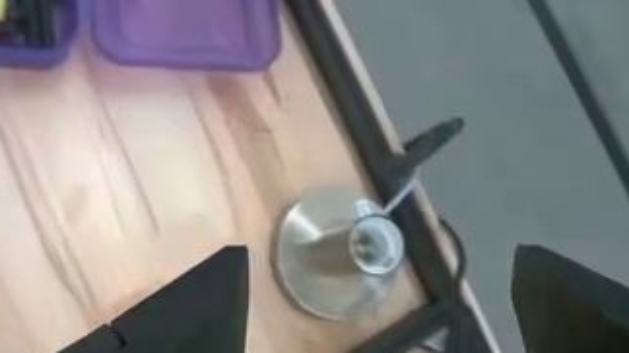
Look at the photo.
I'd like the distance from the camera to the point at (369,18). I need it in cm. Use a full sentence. Measured from the camera, the point at (369,18) is 165.0 cm away.
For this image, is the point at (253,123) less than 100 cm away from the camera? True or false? true
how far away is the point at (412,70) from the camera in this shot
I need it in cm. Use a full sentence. The camera sees the point at (412,70) at a depth of 165.9 cm.
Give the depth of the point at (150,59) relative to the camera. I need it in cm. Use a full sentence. The point at (150,59) is at a depth of 43.5 cm.
